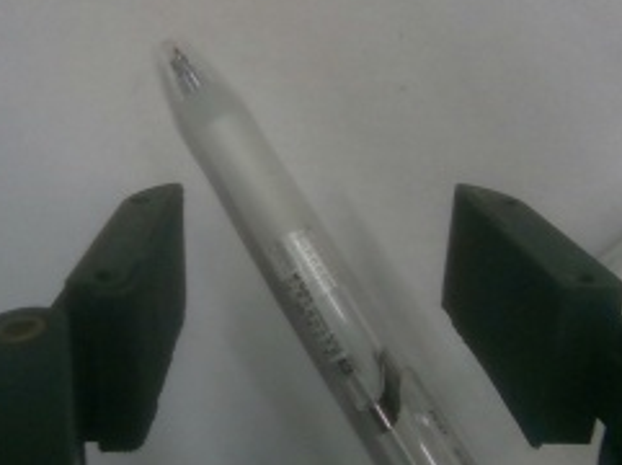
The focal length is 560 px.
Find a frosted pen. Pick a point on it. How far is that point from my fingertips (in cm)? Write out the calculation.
Where the fingertips would meet: at (309, 229), depth ≈ 11.2 cm
Frosted pen: at (416, 450), depth ≈ 11.7 cm
Ahead = object depth − fingertip depth = 11.7 − 11.2 = 0.5 cm
Right of the fingertips ≈ 2.3 cm
Down from the fingertips ≈ 4.7 cm
Distance = √(ahead² + right² + down²) = √(0.5² + 2.3² + 4.7²) = 5.3 cm
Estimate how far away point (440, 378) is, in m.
0.123
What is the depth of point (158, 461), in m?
0.116
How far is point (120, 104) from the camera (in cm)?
13.5
